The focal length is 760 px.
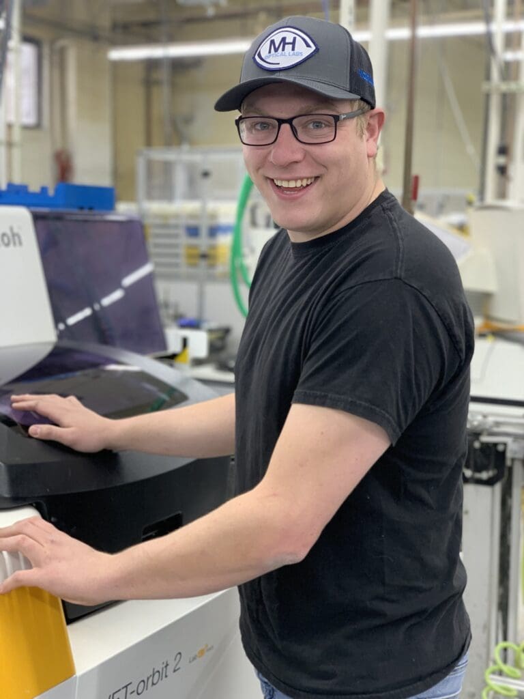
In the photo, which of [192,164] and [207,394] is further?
[192,164]

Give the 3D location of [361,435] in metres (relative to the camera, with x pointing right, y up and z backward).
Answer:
(0.10, -0.08, -0.74)

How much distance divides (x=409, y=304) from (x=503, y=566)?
1144 mm

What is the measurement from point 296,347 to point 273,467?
14cm

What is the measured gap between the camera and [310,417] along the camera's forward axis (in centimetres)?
74

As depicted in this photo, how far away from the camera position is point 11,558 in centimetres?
83

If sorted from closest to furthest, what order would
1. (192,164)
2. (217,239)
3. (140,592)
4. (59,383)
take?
(140,592)
(59,383)
(217,239)
(192,164)

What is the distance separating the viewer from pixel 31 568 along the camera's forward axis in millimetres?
847

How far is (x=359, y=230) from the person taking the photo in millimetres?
838

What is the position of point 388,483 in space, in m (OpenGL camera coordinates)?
(0.14, -0.15, -0.83)

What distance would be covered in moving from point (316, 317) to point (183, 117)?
9.61 meters

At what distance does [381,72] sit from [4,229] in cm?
94

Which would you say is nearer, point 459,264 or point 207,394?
point 207,394

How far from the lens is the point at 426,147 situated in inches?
352

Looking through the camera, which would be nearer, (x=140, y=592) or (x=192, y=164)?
(x=140, y=592)

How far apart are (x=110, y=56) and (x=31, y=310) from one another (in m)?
8.24

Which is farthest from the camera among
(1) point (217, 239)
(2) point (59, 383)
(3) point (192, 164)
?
(3) point (192, 164)

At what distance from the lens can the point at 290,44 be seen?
2.66ft

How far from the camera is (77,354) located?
138 cm

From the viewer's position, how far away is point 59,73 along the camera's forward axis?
8.52 metres

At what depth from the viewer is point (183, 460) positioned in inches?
44.9

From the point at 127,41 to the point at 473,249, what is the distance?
7925 mm

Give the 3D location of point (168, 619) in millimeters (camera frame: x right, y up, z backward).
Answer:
(-125, -361, -1015)
